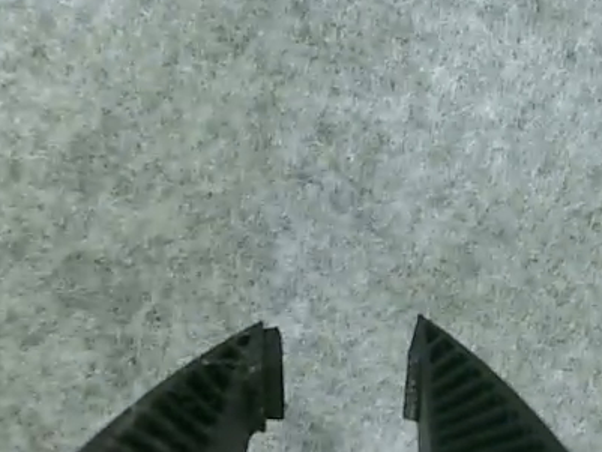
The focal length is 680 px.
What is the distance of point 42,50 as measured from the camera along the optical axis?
16.7cm

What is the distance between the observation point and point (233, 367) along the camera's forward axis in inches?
4.71

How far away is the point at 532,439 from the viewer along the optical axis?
0.321 ft

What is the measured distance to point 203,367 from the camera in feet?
0.389

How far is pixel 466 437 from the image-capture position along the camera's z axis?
99 mm

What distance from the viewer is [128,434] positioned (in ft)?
0.329

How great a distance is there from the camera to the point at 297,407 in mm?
176
